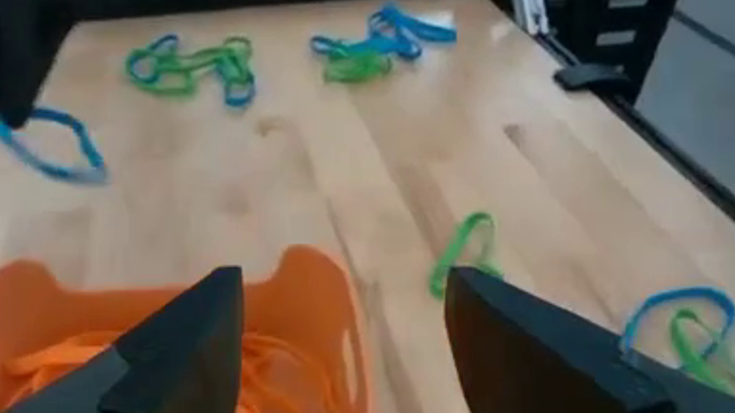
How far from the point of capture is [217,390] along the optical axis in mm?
80

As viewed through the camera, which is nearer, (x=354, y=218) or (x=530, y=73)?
(x=354, y=218)

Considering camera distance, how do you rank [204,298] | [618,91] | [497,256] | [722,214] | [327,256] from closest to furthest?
[204,298] → [327,256] → [497,256] → [722,214] → [618,91]

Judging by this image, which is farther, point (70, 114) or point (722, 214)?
point (70, 114)

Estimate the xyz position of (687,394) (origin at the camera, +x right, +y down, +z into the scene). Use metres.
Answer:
(0.032, 0.019, 0.068)

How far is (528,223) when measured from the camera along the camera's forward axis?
37.5cm

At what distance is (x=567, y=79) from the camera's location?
50.3 cm

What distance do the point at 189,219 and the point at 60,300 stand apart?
11.0 centimetres

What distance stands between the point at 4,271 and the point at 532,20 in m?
0.496

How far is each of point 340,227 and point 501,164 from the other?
0.125 metres

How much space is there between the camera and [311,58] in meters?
0.522

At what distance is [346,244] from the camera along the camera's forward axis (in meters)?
0.351

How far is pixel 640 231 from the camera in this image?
14.79 inches

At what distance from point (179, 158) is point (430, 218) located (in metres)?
0.169

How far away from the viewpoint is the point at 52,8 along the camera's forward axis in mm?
268

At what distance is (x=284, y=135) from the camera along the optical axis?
0.432 metres

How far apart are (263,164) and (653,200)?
0.793 ft

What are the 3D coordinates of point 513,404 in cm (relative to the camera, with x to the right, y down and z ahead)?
(1.9, 2.7, 8.7)

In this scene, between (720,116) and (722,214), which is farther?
(720,116)

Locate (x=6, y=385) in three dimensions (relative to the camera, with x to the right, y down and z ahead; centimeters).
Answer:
(-15.0, 7.4, 24.2)

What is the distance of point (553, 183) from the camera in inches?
16.02

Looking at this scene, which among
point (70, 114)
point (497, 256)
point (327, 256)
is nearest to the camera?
point (327, 256)
